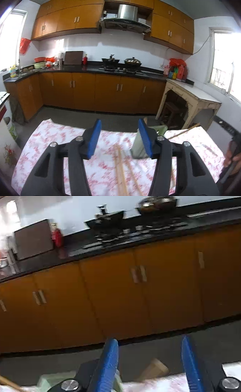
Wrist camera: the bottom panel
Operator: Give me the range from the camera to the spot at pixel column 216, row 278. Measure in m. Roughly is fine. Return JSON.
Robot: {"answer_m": 1.39}
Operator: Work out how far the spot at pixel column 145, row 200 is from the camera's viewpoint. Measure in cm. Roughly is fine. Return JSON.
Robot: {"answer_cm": 148}
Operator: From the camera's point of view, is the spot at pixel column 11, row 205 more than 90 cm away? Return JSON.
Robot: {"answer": true}
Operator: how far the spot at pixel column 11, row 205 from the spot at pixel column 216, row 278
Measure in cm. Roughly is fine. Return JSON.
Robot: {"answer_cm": 201}
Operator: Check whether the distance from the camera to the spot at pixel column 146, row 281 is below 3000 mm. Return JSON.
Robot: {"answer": true}
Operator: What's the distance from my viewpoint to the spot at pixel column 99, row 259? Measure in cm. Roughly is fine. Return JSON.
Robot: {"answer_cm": 144}
